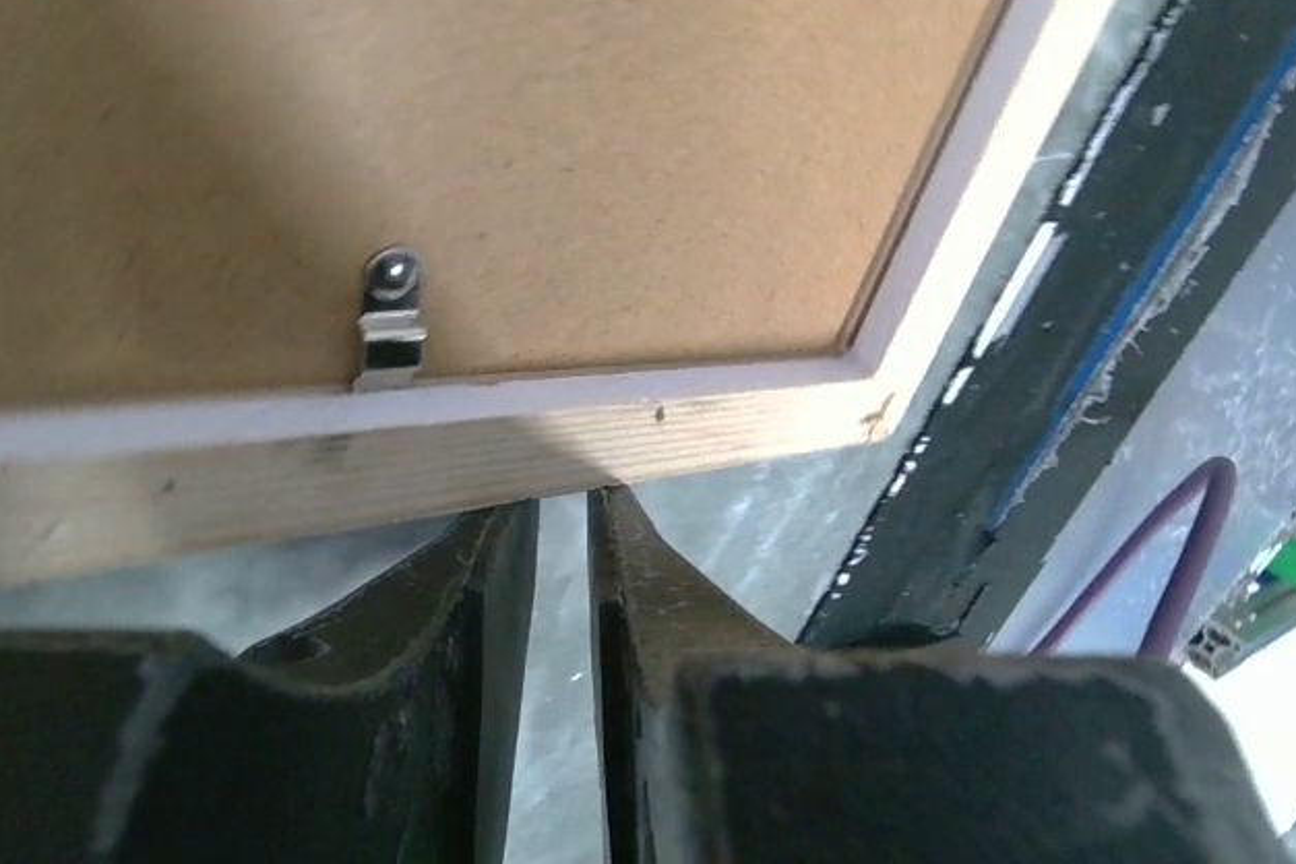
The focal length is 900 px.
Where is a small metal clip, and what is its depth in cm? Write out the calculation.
Pixel: (391, 327)
Endpoints: (388, 387), (397, 247)
Apparent span = √((397 - 388)² + (387 - 247)²) = 140 px
Actual span ≈ 1.9 cm
Distance = focal length × actual span / apparent span = 900 × 1.9 / 140 = 12.2 cm
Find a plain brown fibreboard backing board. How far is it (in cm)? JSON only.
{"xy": [110, 94], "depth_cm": 8.5}
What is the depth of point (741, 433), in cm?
15.5
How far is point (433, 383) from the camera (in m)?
0.122
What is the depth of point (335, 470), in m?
0.115
